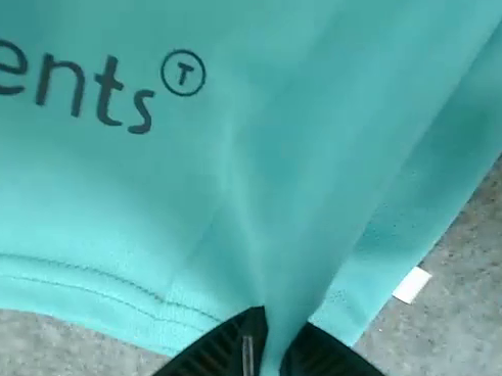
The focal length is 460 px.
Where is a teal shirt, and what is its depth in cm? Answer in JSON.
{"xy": [189, 160], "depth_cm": 13.2}
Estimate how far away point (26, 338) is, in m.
0.157
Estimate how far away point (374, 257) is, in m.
0.148
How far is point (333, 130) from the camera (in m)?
0.126
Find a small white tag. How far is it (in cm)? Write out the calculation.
Location: (407, 290)
Edges: (400, 299), (423, 269)
Apparent size = sqrt((423 - 400)**2 + (299 - 269)**2) = 38 px
Physical size ~ 1.4 cm
Depth = focal length * physical size / apparent size = 460 * 1.4 / 38 = 16.9 cm
